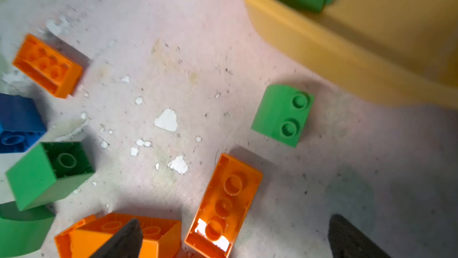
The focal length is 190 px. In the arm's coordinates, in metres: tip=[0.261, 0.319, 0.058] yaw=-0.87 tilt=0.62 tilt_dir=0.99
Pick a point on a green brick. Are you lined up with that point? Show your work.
Green brick: at (51, 171)
Spot straight below the gripper: (242, 202)
Error right in the picture ≈ -0.136 m
Error up in the picture ≈ 0.020 m
Picture right, in the arm's axes = (cos(yaw), sin(yaw)) = (cos(-0.87), sin(-0.87)) = (0.645, -0.764)
Picture up, in the arm's axes = (-sin(yaw), cos(yaw)) = (0.764, 0.645)
Move = error right · picture right + error up · picture up = -0.136 · (0.645, -0.764) + 0.020 · (0.764, 0.645) = (-0.072, 0.117) m
Target = tip + move = (0.261, 0.319) + (-0.072, 0.117) = (0.189, 0.436) m
Length of the move = √((-0.072)² + 0.117²) = 0.137 m
Lined up (within 0.02 m)? 0.137 ≥ 0.02, so no
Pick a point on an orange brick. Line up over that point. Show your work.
Orange brick: at (235, 182)
Spot straight below the gripper: (242, 202)
Error right in the picture ≈ -0.005 m
Error up in the picture ≈ 0.012 m
Picture right, in the arm's axes = (cos(yaw), sin(yaw)) = (cos(-0.87), sin(-0.87)) = (0.645, -0.764)
Picture up, in the arm's axes = (-sin(yaw), cos(yaw)) = (0.764, 0.645)
Move = error right · picture right + error up · picture up = -0.005 · (0.645, -0.764) + 0.012 · (0.764, 0.645) = (0.006, 0.012) m
Target = tip + move = (0.261, 0.319) + (0.006, 0.012) = (0.267, 0.331) m
Length of the move = √(0.006² + 0.012²) = 0.013 m
Lined up before the move (within 0.02 m)? 0.013 < 0.02, so yes
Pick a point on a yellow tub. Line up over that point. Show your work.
Yellow tub: at (403, 40)
Spot straight below the gripper: (242, 202)
Error right in the picture ≈ 0.110 m
Error up in the picture ≈ 0.101 m
Picture right, in the arm's axes = (cos(yaw), sin(yaw)) = (cos(-0.87), sin(-0.87)) = (0.645, -0.764)
Picture up, in the arm's axes = (-sin(yaw), cos(yaw)) = (0.764, 0.645)
Move = error right · picture right + error up · picture up = 0.110 · (0.645, -0.764) + 0.101 · (0.764, 0.645) = (0.148, -0.019) m
Target = tip + move = (0.261, 0.319) + (0.148, -0.019) = (0.409, 0.300) m
Length of the move = √(0.148² + (-0.019)²) = 0.149 m
Lined up before the move (within 0.02 m)? 0.149 ≥ 0.02, so no
